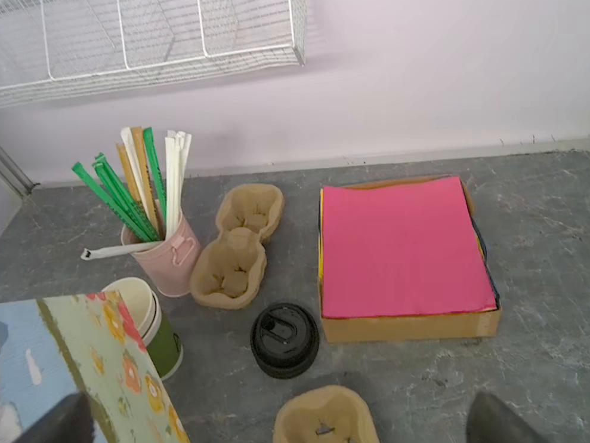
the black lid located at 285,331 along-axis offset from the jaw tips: 32.6cm
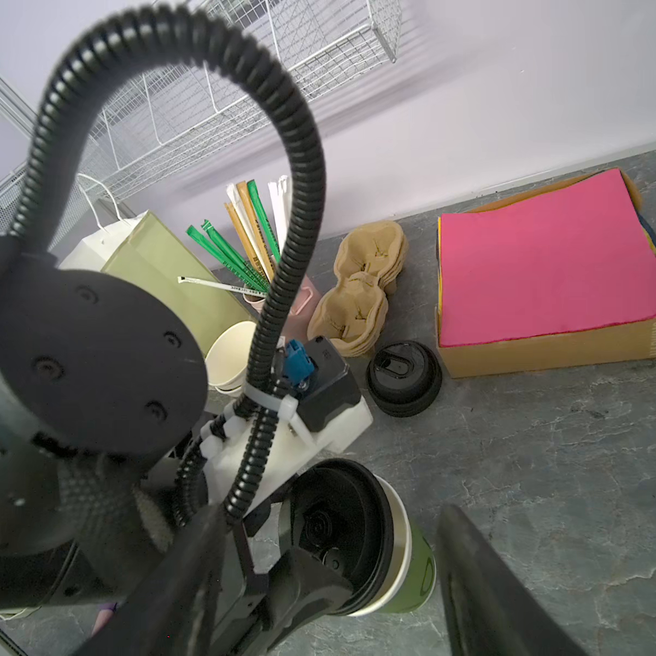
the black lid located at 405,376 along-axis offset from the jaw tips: 28.8cm
